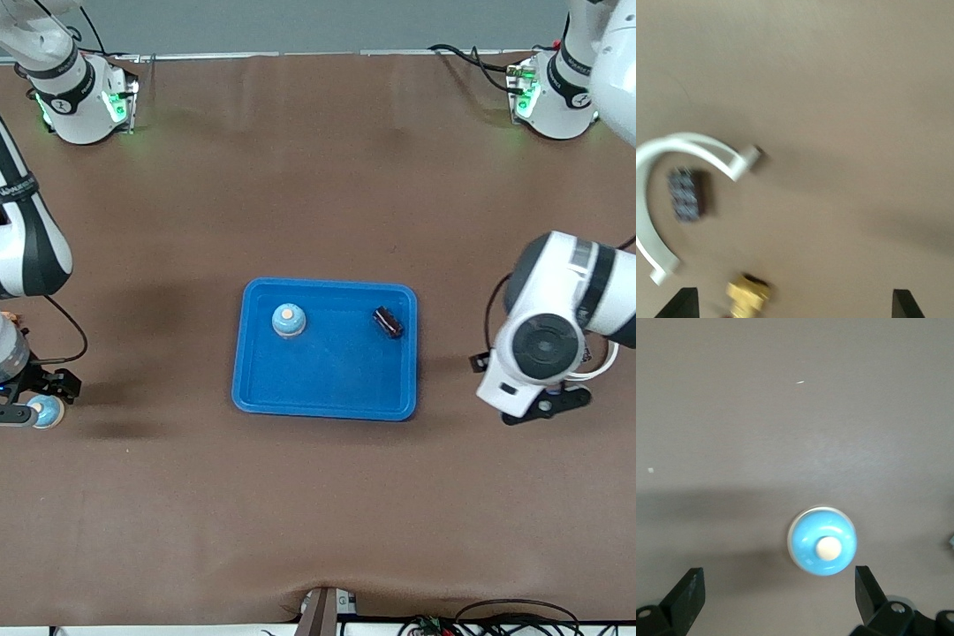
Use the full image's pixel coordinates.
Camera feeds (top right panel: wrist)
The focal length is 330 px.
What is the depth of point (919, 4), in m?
0.218
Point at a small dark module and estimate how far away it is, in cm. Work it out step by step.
Position in the image: (683, 193)
Opposite edges: (685, 169), (688, 221)
Size in pixels = sqrt((688 - 685)**2 + (221 - 169)**2) = 52 px
Real size ~ 4.9 cm
Depth = focal length * real size / size in pixels = 330 * 4.9 / 52 = 31.1 cm
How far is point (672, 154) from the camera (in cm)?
32.1
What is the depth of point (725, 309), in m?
0.373
